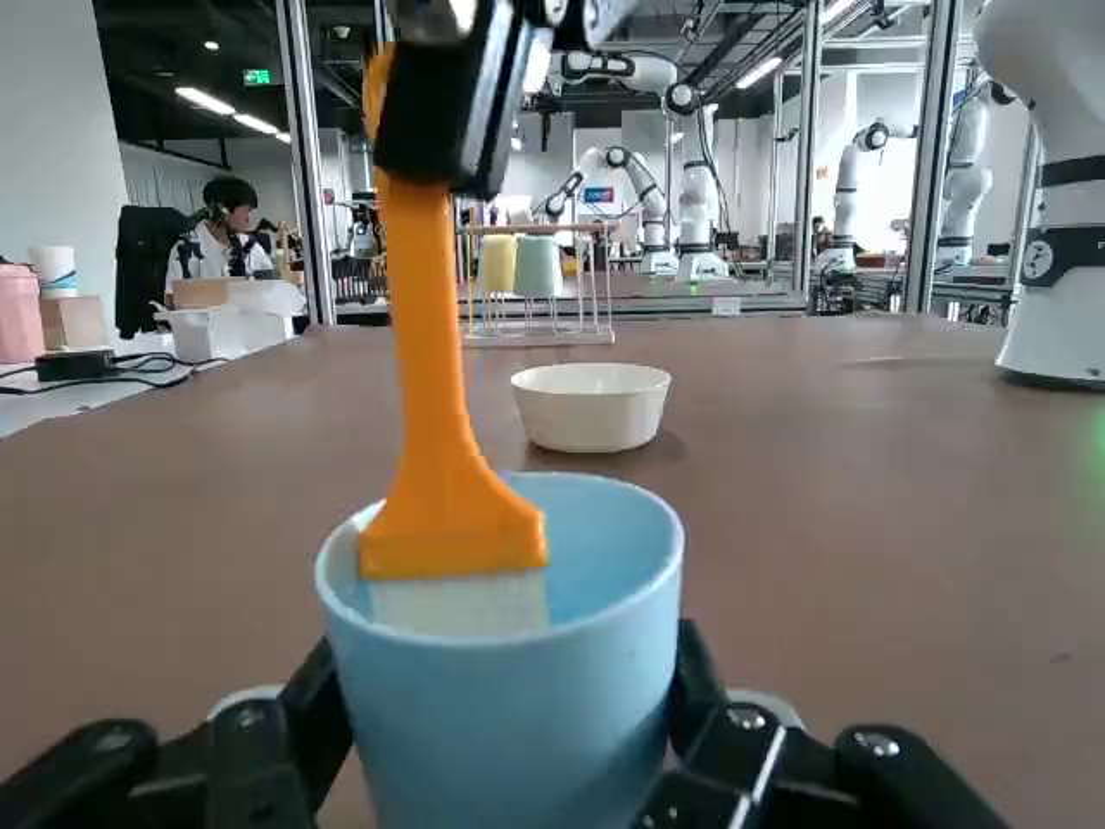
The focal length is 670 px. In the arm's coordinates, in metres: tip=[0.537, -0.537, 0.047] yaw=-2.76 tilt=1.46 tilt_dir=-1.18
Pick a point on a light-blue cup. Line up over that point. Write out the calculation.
Light-blue cup: pixel (508, 693)
Going straight down, the gripper lands at: (520, 641)
Offset right in the image ≈ 0.002 m
Offset up in the image ≈ -0.051 m
Image right, in the arm's axes = (cos(yaw), sin(yaw)) = (cos(-2.76), sin(-2.76)) = (-0.928, -0.372)
Image up, in the arm's axes = (-sin(yaw), cos(yaw)) = (0.372, -0.928)
Move = offset right × image right + offset up × image up = 0.002 × (-0.928, -0.372) + (-0.051) × (0.372, -0.928) = (-0.021, 0.047) m
Target = tip + move = (0.537, -0.537) + (-0.021, 0.047) = (0.516, -0.490) m
Length of the move = √((-0.021)² + 0.047²) = 0.051 m
Lined up already (within 0.02 m)? 0.051 ≥ 0.02, so no
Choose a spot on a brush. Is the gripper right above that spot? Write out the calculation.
Brush: pixel (444, 415)
Going straight down, the gripper lands at: (520, 641)
Offset right in the image ≈ -0.009 m
Offset up in the image ≈ -0.025 m, after correcting for the viewing angle (in raw pixels, the point is above the landing spot)
Image right, in the arm's axes = (cos(yaw), sin(yaw)) = (cos(-2.76), sin(-2.76)) = (-0.928, -0.372)
Image up, in the arm's axes = (-sin(yaw), cos(yaw)) = (0.372, -0.928)
Move = offset right × image right + offset up × image up = -0.009 × (-0.928, -0.372) + (-0.025) × (0.372, -0.928) = (-0.001, 0.027) m
Target = tip + move = (0.537, -0.537) + (-0.001, 0.027) = (0.536, -0.510) m
Length of the move = √((-0.001)² + 0.027²) = 0.027 m
Lined up (within 0.02 m)? 0.027 ≥ 0.02, so no
